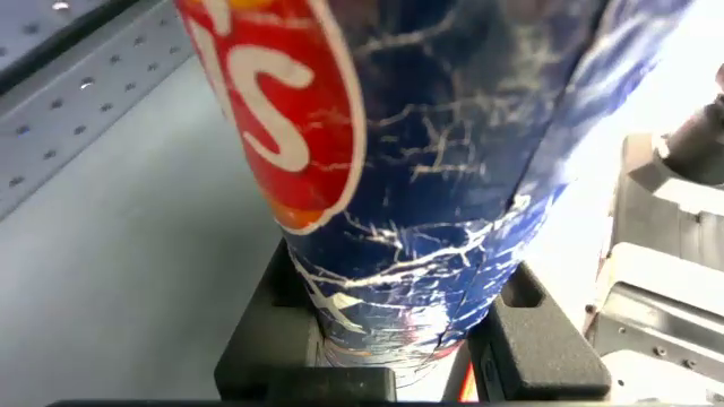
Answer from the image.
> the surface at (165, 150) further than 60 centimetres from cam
No.
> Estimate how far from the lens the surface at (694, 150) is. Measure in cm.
43 centimetres.
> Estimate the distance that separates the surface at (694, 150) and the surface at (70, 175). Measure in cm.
61 centimetres.
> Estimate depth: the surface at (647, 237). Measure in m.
0.41 metres.
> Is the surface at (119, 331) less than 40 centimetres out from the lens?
Yes.
